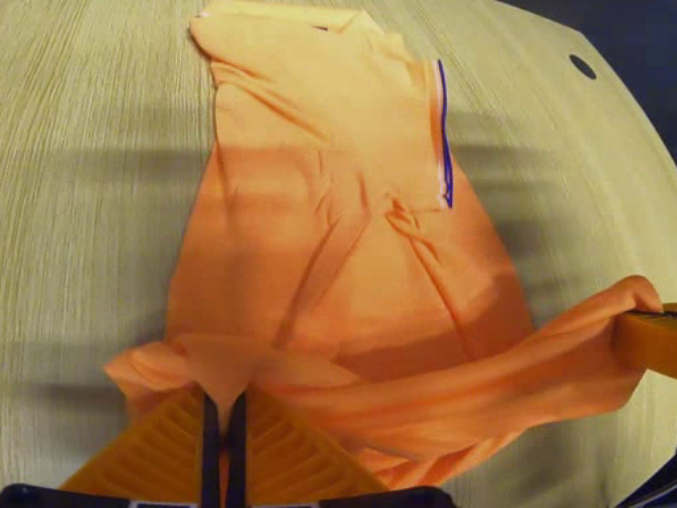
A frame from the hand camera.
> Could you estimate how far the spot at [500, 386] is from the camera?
0.190 metres.
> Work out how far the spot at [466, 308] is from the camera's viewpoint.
0.268 metres.
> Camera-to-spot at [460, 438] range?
0.183 metres.
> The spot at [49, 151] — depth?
0.224 metres.
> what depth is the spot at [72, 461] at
0.158 metres.
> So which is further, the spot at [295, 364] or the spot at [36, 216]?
The spot at [36, 216].
